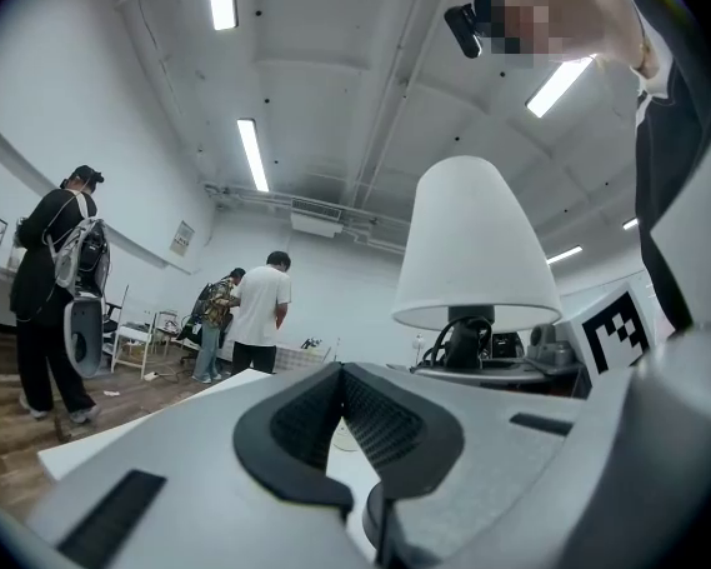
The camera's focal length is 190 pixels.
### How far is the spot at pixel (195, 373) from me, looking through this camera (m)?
Looks like 1.79 m.

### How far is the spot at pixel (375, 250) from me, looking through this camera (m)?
Looks like 3.80 m.

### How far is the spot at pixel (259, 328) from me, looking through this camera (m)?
Looks like 1.47 m.

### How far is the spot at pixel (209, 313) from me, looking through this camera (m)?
Looks like 1.91 m.

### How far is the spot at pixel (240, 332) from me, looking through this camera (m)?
Looks like 1.47 m.

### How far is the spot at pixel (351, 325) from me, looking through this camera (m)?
Looks like 3.42 m.

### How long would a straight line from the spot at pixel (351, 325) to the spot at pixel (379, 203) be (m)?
Roughly 2.37 m.

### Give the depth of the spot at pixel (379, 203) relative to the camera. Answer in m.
Around 3.41 m.

